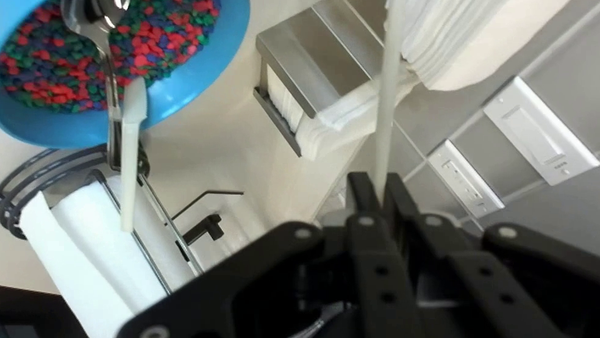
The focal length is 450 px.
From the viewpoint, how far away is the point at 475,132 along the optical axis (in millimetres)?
556

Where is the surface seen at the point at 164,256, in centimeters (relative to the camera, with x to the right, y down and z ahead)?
(-13.0, 8.4, 43.0)

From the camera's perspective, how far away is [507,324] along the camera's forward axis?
8.1cm

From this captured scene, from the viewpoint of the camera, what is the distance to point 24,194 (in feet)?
1.385

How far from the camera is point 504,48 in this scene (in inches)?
13.09

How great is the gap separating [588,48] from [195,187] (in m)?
0.622

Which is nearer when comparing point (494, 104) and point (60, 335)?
point (494, 104)

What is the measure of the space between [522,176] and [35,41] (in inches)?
19.79

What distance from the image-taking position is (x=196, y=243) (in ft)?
3.720

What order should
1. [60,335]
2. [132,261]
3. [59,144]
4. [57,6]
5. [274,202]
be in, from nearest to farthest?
1. [57,6]
2. [59,144]
3. [132,261]
4. [274,202]
5. [60,335]

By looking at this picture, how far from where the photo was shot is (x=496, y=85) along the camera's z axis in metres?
0.483

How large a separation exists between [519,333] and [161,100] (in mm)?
337

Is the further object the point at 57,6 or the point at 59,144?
the point at 59,144

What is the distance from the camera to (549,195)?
0.509m

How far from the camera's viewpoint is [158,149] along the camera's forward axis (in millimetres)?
577

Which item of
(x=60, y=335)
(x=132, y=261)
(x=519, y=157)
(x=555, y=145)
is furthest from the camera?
(x=60, y=335)

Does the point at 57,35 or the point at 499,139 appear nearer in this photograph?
the point at 57,35

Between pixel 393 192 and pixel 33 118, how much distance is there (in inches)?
10.20

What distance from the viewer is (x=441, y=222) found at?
0.420ft

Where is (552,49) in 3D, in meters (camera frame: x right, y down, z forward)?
(0.228, -0.108, 0.407)

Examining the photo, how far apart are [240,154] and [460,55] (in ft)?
1.757

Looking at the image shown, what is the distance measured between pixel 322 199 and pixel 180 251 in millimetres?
836

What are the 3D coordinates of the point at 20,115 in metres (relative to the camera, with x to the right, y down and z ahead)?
(-0.180, -0.035, 0.284)
